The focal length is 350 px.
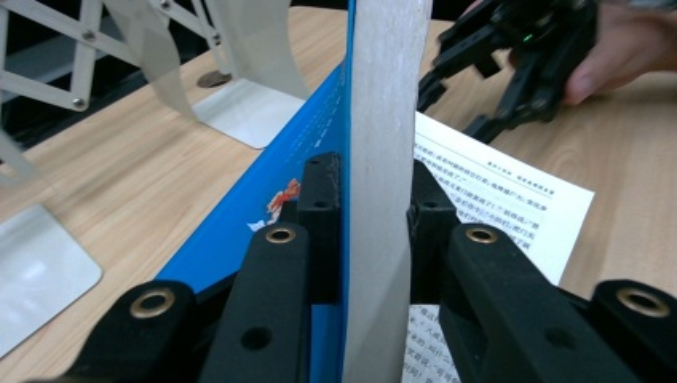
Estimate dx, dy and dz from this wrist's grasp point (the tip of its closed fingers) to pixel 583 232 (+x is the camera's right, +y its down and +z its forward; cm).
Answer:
(14.7, 2.0, 10.7)

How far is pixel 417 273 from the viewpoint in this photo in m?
0.08

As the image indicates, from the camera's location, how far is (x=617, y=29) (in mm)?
235

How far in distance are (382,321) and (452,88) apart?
0.33 meters

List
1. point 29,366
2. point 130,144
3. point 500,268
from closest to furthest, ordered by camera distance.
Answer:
point 500,268 → point 29,366 → point 130,144

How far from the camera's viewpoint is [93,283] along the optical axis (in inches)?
9.21

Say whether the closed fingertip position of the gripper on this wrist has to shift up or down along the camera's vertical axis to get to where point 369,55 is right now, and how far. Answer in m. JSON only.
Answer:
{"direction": "up", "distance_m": 0.037}

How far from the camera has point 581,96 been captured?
237 mm

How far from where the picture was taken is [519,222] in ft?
0.60

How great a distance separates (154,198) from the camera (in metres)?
0.29

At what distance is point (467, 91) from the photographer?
1.165 ft

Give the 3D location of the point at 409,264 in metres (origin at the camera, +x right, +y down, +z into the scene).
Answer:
(0.017, 0.018, 0.082)

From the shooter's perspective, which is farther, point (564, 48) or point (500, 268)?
point (564, 48)

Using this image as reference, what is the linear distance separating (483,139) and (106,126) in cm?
39.2

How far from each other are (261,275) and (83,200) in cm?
31.5

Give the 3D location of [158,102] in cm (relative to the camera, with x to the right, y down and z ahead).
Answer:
(-21.3, -10.5, 41.2)

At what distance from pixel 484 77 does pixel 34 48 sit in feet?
6.31

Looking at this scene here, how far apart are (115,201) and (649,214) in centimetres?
39.8

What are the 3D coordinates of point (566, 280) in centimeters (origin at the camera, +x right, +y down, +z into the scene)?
(13.3, 5.2, 19.8)

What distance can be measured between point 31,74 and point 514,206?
1.99m

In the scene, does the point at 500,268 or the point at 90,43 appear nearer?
the point at 500,268

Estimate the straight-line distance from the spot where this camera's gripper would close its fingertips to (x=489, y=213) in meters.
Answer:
0.10

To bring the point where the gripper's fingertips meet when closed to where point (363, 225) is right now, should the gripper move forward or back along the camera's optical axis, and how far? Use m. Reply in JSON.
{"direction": "back", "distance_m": 0.032}

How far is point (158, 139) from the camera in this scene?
1.166 ft

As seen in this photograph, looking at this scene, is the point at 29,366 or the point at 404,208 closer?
the point at 404,208

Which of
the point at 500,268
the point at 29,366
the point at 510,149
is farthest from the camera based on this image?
the point at 510,149

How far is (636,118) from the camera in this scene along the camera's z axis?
0.29m
